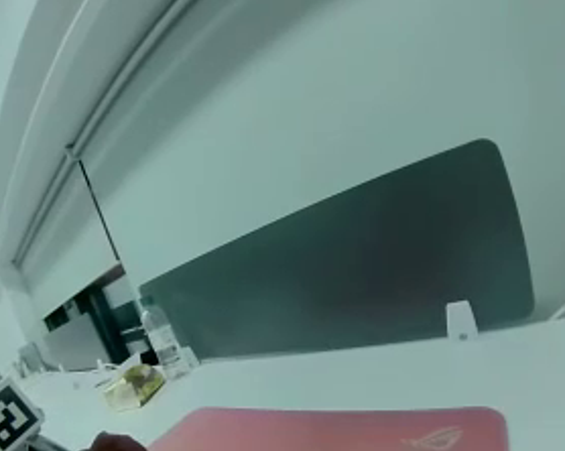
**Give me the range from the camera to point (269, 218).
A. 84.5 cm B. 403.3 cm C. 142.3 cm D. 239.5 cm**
A

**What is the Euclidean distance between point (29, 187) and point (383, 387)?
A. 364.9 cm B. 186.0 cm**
B

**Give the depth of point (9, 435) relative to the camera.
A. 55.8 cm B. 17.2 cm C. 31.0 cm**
B

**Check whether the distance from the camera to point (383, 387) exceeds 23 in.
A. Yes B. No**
B

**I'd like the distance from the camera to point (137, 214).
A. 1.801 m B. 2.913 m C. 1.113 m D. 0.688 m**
C

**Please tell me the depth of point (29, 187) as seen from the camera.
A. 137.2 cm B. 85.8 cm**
A

